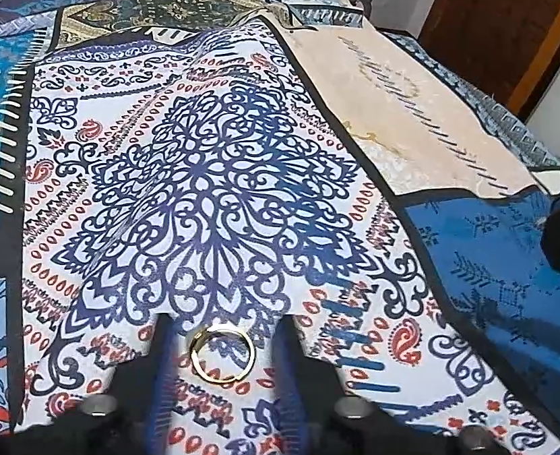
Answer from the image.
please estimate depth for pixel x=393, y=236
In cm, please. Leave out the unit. 16.0
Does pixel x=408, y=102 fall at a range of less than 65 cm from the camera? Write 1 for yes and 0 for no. 1
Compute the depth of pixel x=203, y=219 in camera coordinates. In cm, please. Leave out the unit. 13.8
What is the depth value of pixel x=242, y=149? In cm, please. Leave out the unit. 16.5
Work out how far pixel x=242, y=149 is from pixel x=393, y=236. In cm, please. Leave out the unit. 6.9
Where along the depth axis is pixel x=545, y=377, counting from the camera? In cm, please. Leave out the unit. 11.4
